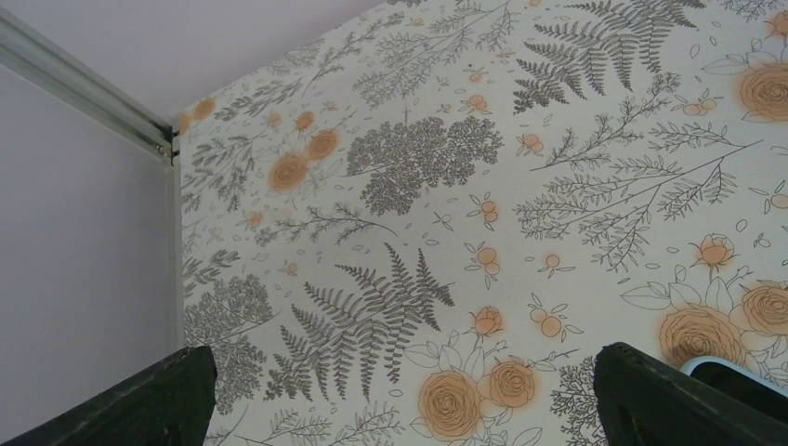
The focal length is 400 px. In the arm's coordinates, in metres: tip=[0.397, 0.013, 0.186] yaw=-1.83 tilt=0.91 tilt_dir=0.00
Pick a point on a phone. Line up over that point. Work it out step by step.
Phone: at (734, 373)
Where the gripper would land: (495, 391)
Offset right in the image ≈ 0.121 m
Offset up in the image ≈ 0.005 m
Image right, in the arm's axes = (cos(yaw), sin(yaw)) = (cos(-1.83), sin(-1.83)) = (-0.256, -0.967)
Image up, in the arm's axes = (-sin(yaw), cos(yaw)) = (0.967, -0.256)
Move = offset right × image right + offset up × image up = 0.121 × (-0.256, -0.967) + 0.005 × (0.967, -0.256) = (-0.026, -0.118) m
Target = tip + move = (0.397, 0.013) + (-0.026, -0.118) = (0.371, -0.105) m
Distance to move = √((-0.026)² + (-0.118)²) = 0.121 m
Lined up already (within 0.02 m)? 0.121 ≥ 0.02, so no
